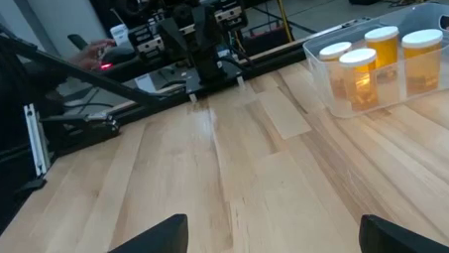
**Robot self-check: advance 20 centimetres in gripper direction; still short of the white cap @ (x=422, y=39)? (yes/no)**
Yes

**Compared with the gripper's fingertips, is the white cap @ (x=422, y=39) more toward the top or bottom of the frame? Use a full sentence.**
The white cap @ (x=422, y=39) is closer to the top edge than the gripper's fingertips.

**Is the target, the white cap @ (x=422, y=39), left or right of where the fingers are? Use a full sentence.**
From the hand's current position, the white cap @ (x=422, y=39) is to the right.

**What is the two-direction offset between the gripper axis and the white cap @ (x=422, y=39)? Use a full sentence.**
The sideways and vertical offset from the gripper's axis to the white cap @ (x=422, y=39) is 20.4 centimetres to the right and 7.0 centimetres up.

